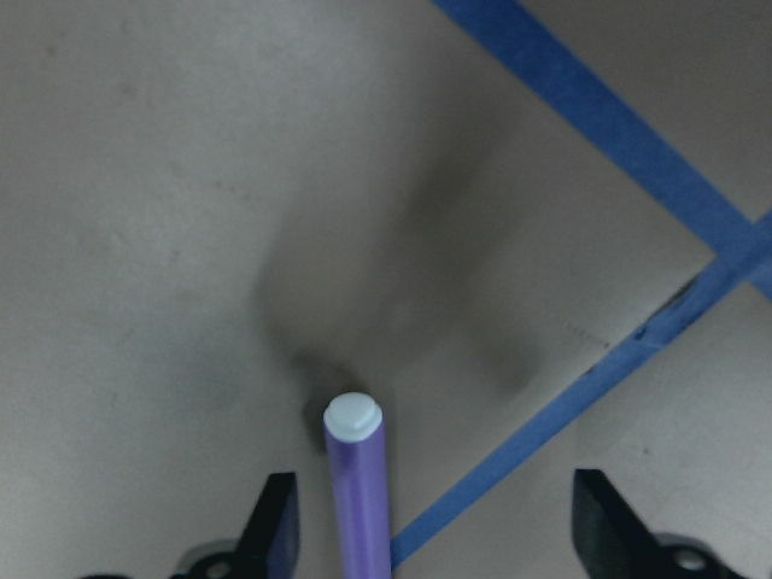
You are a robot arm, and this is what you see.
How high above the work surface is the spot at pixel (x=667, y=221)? 0 mm.
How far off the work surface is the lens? 119 mm.
